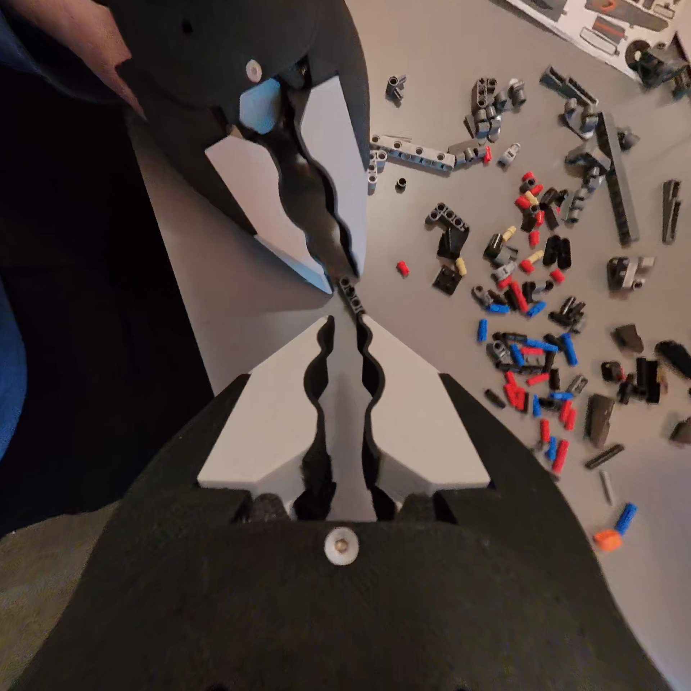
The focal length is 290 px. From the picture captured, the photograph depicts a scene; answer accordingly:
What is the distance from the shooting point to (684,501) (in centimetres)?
21.4

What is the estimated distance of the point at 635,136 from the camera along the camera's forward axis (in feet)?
0.719

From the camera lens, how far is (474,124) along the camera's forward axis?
0.710ft

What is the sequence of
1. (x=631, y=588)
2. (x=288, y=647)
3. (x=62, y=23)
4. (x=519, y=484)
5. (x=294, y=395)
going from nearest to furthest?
(x=288, y=647), (x=519, y=484), (x=294, y=395), (x=62, y=23), (x=631, y=588)

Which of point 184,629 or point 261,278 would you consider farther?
point 261,278

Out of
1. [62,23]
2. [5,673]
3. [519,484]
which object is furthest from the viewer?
[5,673]

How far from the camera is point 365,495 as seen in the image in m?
0.198

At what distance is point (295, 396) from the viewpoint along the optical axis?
85 mm

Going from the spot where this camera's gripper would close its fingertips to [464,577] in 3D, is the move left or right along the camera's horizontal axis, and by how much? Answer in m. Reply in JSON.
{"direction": "right", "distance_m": 0.018}

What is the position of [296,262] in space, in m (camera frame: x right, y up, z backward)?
(-0.029, 0.049, -0.170)

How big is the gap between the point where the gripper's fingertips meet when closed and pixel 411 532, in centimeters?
11.3

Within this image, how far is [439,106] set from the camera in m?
0.217

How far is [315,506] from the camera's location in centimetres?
19.3

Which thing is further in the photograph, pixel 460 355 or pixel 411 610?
pixel 460 355

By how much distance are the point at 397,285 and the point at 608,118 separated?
8.10 inches

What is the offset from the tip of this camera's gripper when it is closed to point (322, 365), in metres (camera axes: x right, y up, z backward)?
(-0.009, -0.022, 0.048)

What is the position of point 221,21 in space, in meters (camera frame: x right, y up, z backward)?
(-0.044, 0.115, -0.103)

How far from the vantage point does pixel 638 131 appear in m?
0.229

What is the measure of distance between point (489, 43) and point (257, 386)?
0.311 m

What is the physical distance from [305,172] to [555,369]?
0.228 m

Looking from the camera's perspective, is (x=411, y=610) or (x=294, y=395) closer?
(x=411, y=610)

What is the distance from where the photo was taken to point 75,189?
280mm

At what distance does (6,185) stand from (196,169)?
28.0 centimetres

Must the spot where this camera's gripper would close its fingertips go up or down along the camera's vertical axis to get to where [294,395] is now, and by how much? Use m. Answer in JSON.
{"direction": "down", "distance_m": 0.030}

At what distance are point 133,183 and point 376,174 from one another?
26.2 centimetres

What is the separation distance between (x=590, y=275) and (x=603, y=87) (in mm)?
151

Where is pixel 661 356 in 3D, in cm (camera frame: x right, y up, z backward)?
(24.0, -0.8, -22.0)
